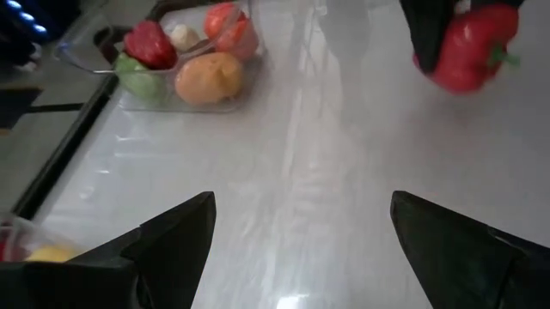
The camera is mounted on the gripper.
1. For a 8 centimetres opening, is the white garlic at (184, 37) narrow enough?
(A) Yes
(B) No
A
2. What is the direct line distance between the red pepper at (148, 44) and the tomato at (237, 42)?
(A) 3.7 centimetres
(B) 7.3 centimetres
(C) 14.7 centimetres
C
